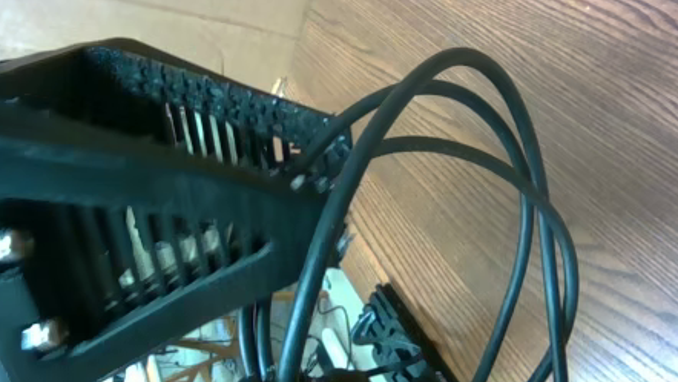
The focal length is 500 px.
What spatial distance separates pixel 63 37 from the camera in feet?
2.151

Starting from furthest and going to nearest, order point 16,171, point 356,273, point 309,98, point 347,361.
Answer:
1. point 309,98
2. point 356,273
3. point 347,361
4. point 16,171

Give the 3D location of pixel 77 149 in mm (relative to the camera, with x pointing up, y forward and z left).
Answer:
(7, 83, 46)

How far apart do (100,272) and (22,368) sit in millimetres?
25

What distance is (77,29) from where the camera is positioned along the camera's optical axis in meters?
0.658

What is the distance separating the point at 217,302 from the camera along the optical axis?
100 mm

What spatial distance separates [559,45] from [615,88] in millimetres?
64

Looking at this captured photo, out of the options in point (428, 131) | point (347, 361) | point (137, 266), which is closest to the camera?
point (137, 266)

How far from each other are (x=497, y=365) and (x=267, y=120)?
417 mm

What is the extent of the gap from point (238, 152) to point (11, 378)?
7.8cm

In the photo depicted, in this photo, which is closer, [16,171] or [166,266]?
[16,171]

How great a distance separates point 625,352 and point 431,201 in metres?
0.231

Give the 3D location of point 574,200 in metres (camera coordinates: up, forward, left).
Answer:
(-0.008, 0.421, -0.189)

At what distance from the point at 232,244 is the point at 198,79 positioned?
59 mm

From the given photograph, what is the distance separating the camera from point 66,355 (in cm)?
9.6

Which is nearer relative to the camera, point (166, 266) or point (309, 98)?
point (166, 266)

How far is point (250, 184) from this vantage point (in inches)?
3.66

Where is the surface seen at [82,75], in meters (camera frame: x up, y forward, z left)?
(0.033, 0.136, 0.073)

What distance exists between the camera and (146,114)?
0.465 ft

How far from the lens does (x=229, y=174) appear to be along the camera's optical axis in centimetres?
9.3

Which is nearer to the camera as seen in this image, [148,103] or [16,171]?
[16,171]

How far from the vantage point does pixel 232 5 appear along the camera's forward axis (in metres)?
0.738

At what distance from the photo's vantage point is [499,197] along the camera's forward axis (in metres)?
0.482
